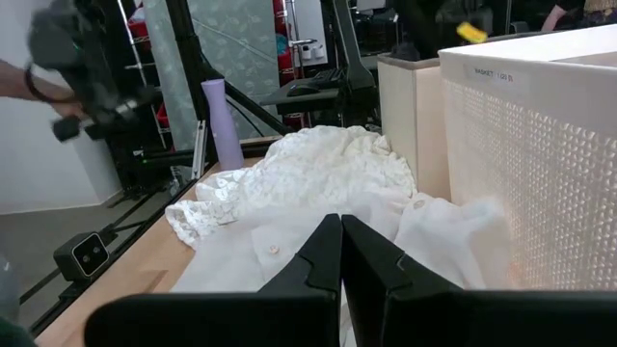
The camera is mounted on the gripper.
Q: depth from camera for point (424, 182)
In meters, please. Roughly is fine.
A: 0.42 m
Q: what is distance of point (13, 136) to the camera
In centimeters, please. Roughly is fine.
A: 245 cm
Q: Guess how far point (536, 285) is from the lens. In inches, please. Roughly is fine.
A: 8 in
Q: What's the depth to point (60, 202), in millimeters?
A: 2669 mm
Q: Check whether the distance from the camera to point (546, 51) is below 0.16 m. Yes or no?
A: No
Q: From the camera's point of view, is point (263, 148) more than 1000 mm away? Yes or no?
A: No
